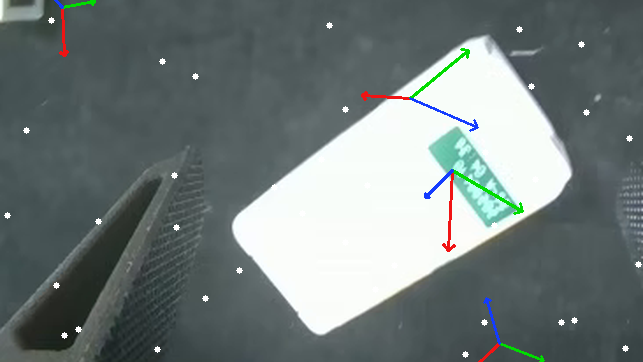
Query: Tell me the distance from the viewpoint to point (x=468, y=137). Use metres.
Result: Estimated at 0.127 m.
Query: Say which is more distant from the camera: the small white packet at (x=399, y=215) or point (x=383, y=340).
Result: Point (x=383, y=340) sits farther back.
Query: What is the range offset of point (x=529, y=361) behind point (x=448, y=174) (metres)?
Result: It's 0.050 m deeper.
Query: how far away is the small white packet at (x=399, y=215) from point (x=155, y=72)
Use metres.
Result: ~0.103 m
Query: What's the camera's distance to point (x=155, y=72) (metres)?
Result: Approximately 0.195 m.
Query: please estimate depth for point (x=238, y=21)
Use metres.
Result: That's 0.180 m.
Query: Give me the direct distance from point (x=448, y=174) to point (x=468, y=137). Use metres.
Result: Looks like 0.010 m.
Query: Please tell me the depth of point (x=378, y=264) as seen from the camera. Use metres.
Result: 0.144 m from the camera.
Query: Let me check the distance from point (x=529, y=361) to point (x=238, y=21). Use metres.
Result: Somewhere around 0.143 m.
